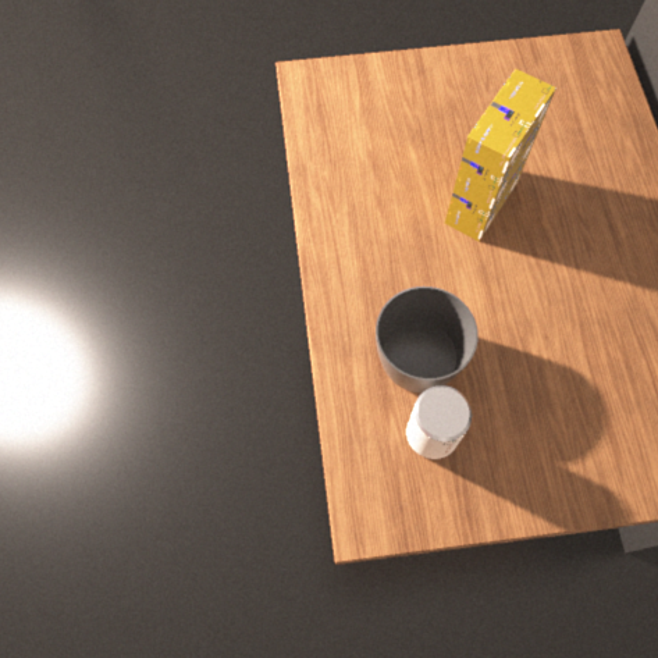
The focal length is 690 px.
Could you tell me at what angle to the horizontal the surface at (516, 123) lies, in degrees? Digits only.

0

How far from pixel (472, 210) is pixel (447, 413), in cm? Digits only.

33.8

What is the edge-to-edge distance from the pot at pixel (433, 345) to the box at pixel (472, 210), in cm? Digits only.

15.2

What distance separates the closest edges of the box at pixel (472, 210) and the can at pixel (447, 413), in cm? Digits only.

28.9

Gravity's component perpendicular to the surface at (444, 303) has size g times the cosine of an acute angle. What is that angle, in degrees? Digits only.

84

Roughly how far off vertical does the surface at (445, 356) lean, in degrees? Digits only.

90

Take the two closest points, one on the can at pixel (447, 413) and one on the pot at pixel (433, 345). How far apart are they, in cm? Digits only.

1.2

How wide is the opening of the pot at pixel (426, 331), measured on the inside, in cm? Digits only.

13.4

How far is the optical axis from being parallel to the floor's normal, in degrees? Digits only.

23

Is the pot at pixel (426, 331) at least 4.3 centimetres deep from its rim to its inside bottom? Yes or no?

yes

